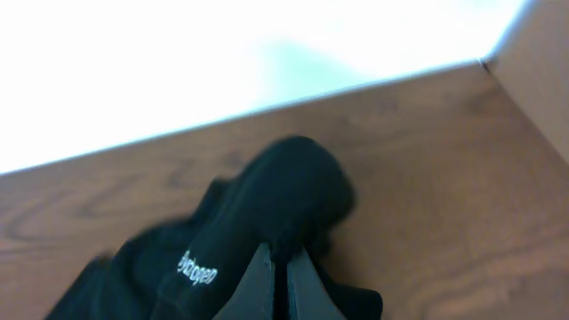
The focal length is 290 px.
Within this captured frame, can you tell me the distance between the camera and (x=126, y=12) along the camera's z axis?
11.87 inches

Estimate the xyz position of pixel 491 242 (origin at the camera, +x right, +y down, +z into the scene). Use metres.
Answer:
(0.263, 0.105, 0.359)

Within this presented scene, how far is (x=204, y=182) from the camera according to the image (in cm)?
43.3

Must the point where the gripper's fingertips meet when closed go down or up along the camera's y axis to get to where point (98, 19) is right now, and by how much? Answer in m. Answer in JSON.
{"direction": "up", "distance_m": 0.181}

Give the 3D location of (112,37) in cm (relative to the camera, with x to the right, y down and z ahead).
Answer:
(-18.9, -13.5, 32.0)

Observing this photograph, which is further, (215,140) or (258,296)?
(215,140)

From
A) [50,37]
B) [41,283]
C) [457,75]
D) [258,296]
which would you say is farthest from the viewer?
[457,75]

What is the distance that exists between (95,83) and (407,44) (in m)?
0.441

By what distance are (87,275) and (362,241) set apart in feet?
1.181

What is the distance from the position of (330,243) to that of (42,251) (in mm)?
399

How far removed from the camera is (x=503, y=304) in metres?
0.325

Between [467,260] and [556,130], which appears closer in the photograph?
[467,260]

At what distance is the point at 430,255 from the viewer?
1.170 ft

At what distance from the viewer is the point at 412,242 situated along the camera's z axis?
1.201 feet

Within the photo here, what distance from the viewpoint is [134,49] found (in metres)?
0.338

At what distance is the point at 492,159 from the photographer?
414 millimetres

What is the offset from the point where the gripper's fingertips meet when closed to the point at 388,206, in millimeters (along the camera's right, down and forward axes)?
(146, 30, 297)

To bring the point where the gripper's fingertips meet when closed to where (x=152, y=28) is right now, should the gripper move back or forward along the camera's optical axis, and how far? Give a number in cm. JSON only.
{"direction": "forward", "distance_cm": 22.7}

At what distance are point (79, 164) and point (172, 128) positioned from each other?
0.163 m

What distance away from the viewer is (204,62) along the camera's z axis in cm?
37.7

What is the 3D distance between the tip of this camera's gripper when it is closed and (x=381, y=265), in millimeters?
305

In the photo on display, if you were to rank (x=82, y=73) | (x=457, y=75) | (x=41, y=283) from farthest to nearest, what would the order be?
(x=457, y=75) → (x=41, y=283) → (x=82, y=73)

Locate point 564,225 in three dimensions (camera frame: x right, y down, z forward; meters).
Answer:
(0.356, 0.084, 0.361)

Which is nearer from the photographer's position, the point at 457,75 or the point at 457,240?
the point at 457,240

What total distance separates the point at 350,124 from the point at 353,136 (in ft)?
0.074

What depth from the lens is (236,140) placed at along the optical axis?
46.6 centimetres

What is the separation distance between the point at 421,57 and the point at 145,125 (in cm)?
45.7
